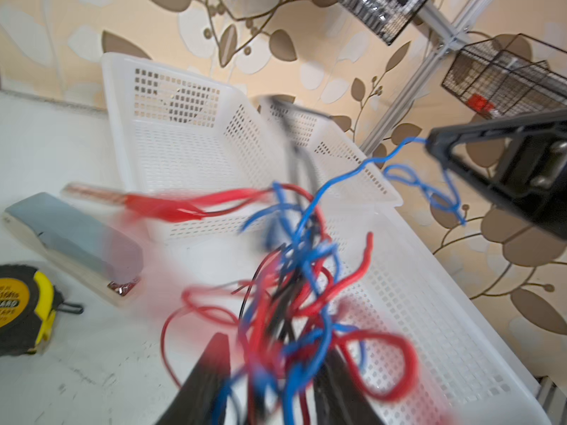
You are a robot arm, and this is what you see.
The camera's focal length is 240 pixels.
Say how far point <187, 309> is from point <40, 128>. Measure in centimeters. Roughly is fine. 36 cm
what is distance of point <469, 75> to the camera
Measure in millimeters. 626 mm
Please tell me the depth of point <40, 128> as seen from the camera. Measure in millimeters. 350 mm
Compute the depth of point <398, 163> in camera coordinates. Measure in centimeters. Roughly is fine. 84 cm
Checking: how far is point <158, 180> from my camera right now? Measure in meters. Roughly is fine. 0.39 m
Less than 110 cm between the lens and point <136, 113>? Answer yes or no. yes
